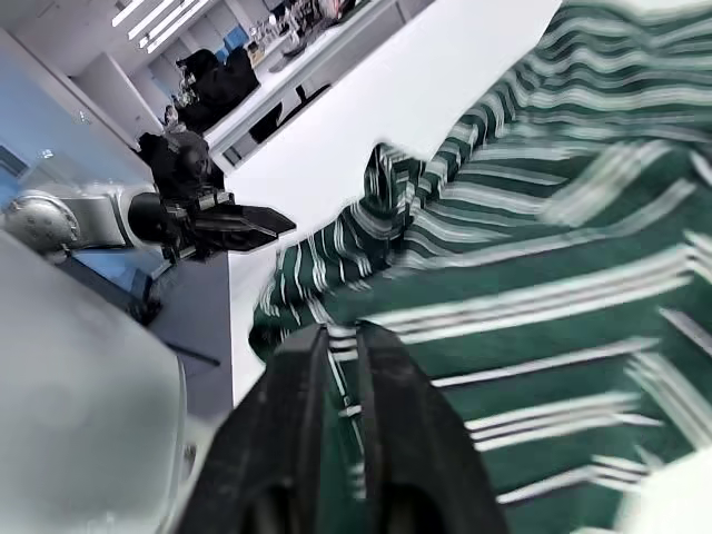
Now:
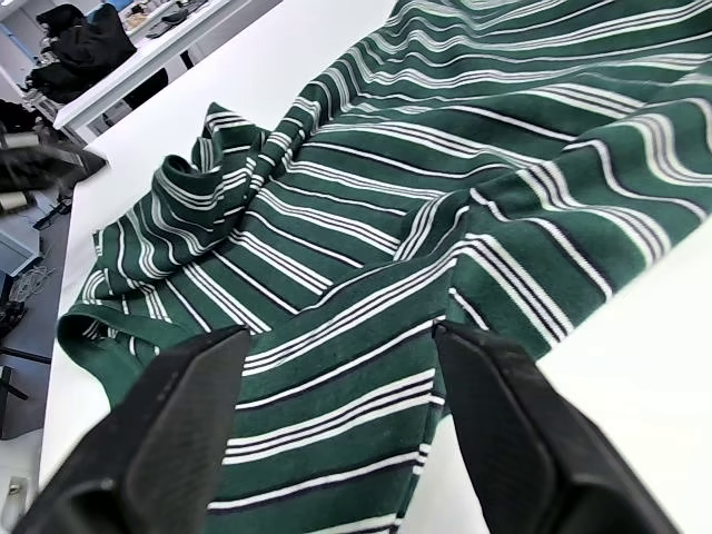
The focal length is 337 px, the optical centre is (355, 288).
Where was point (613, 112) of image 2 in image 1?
out of view
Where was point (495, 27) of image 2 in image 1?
[678, 43]
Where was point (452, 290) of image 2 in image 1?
moved
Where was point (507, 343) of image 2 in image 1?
on the gripper
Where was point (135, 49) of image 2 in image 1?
[259, 85]
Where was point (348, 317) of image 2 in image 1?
moved
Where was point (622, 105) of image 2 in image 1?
out of view
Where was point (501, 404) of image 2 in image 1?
on the gripper
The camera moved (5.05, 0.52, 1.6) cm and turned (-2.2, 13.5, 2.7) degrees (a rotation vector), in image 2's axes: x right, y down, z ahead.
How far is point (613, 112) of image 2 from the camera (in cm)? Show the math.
In image 1: out of view, so can't triangulate
Depth ~ 14.7 cm
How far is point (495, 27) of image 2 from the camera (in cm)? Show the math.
In image 1: (678, 43)
Lens distortion: too large to triangulate
Depth ~ 24.4 cm
